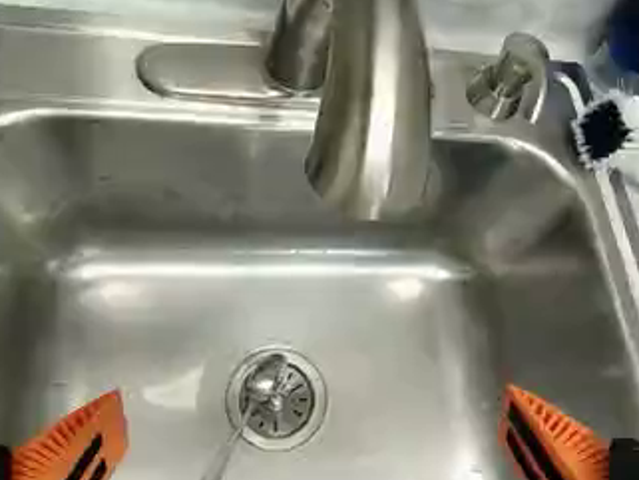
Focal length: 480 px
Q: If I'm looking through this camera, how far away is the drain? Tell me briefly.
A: It's about 0.533 m away.
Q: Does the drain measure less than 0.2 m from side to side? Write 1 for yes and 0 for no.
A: 1
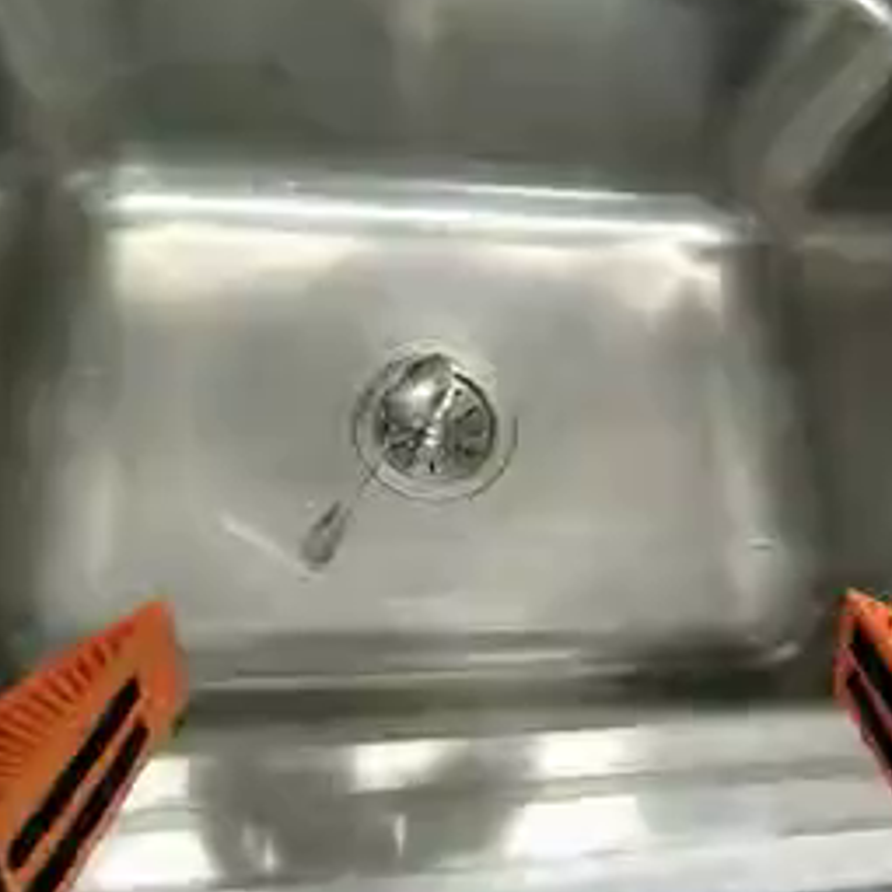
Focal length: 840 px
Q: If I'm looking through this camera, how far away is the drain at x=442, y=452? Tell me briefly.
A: It's about 0.573 m away.
